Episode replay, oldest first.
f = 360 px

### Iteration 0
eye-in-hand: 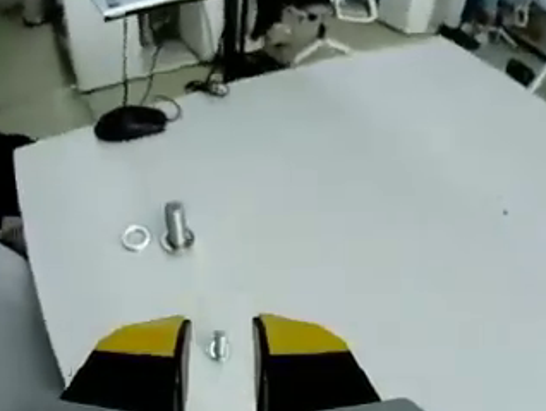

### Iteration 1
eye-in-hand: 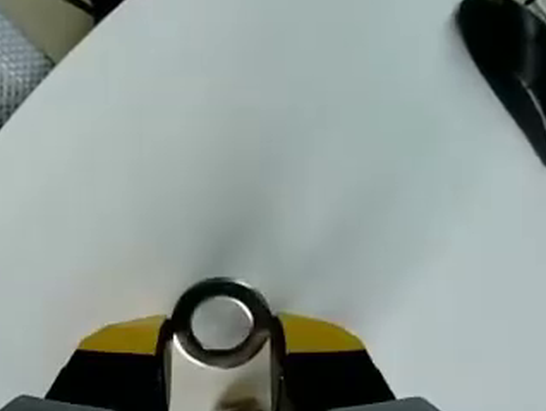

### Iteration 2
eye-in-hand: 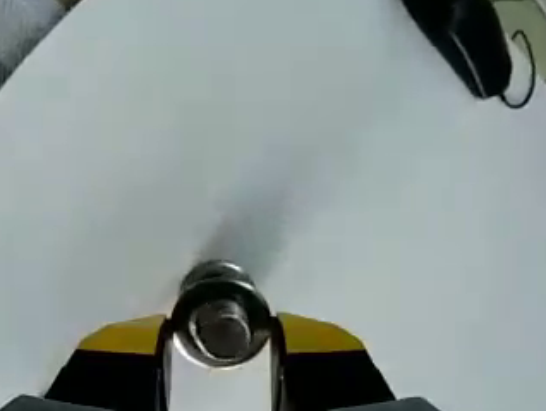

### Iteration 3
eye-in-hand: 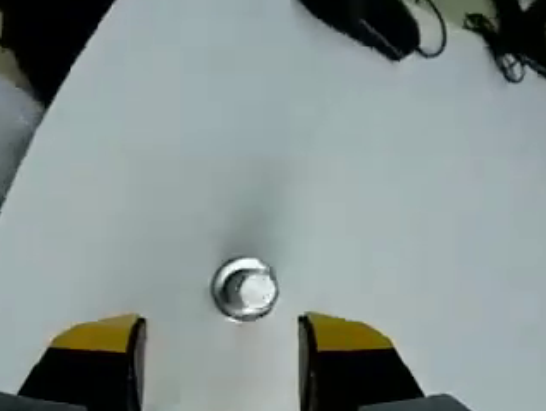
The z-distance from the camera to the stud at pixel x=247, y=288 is 0.150 m.
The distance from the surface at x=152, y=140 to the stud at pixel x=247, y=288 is 0.125 m.
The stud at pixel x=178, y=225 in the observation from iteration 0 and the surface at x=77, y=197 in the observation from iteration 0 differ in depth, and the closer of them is the stud at pixel x=178, y=225 in the observation from iteration 0.
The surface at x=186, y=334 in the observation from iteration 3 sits 0.202 m from the camera.
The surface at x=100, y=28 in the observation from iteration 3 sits 0.234 m from the camera.
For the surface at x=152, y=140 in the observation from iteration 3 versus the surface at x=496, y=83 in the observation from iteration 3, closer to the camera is the surface at x=152, y=140 in the observation from iteration 3.
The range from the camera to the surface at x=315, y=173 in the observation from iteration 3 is 0.238 m.
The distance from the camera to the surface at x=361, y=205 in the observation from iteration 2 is 0.200 m.
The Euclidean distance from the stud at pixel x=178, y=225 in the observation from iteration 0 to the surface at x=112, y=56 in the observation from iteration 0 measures 1.988 m.
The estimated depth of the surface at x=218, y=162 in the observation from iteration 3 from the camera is 0.228 m.
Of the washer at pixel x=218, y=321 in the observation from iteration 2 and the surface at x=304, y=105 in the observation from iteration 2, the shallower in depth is the washer at pixel x=218, y=321 in the observation from iteration 2.
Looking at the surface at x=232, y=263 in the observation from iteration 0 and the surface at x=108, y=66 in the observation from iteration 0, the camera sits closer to the surface at x=232, y=263 in the observation from iteration 0.
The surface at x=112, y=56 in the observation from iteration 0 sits 1.903 m from the camera.
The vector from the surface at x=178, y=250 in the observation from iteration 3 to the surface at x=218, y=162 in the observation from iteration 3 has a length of 0.061 m.
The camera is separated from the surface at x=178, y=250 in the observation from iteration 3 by 0.211 m.
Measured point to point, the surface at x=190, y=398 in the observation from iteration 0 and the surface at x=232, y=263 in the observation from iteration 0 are 0.153 m apart.
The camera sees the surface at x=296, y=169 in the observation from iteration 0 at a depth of 0.503 m.
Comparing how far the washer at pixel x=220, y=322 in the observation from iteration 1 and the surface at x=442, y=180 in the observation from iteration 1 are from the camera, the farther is the surface at x=442, y=180 in the observation from iteration 1.
